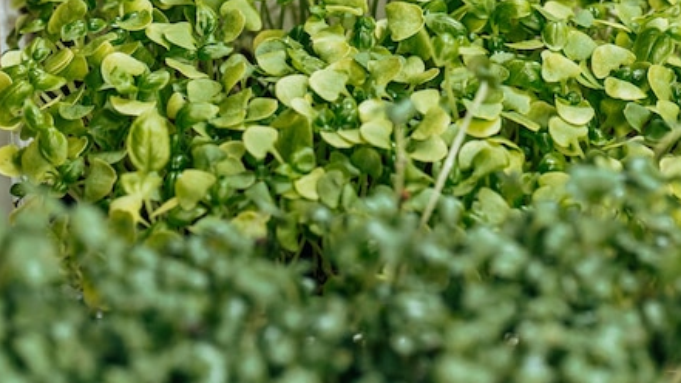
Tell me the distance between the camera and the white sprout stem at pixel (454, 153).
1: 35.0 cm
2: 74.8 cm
1
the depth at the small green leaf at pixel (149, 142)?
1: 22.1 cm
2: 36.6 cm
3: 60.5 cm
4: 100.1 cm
2
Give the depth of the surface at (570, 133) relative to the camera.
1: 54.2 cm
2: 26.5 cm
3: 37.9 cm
3
